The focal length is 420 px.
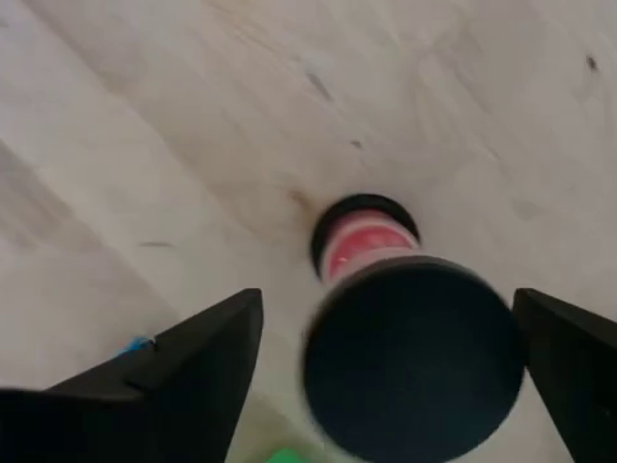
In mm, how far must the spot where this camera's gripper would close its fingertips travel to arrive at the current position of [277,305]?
92

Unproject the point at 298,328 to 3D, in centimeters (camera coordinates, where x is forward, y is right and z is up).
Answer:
(19.5, -0.4, -4.5)

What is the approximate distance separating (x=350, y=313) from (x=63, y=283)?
5.94 inches

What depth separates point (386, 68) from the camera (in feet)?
0.553

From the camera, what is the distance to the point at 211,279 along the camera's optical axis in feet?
0.621

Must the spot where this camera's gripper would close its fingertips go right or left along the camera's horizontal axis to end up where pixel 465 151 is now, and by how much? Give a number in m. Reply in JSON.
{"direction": "right", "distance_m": 0.048}

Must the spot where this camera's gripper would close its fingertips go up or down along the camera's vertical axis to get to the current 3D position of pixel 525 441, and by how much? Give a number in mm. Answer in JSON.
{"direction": "down", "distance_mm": 93}

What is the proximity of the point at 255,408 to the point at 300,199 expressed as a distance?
10.5 cm

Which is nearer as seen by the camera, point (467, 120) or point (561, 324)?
point (561, 324)

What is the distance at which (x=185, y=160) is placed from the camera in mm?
177

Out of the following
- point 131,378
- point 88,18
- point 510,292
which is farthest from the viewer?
point 510,292

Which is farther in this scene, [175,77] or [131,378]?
[175,77]

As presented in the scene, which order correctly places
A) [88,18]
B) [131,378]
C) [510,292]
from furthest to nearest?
[510,292]
[88,18]
[131,378]

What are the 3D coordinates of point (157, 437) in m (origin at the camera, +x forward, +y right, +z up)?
(0.063, -0.022, -0.030)

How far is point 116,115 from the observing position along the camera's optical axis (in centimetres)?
17.3

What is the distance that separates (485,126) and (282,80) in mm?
88

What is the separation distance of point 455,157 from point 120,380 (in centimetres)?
15.6

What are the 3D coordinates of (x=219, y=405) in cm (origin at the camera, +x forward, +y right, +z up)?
(8.2, -1.7, -3.4)

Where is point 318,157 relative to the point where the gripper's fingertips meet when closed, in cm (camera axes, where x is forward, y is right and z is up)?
(6.9, -1.6, 5.0)

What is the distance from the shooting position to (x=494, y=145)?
0.577 ft

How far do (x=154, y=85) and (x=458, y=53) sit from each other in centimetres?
12.3

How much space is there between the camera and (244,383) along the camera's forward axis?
3.79 inches

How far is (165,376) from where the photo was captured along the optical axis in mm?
65

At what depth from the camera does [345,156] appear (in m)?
0.177

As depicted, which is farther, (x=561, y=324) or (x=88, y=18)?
(x=88, y=18)

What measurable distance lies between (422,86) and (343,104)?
1.32 inches

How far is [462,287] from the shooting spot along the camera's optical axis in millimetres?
89
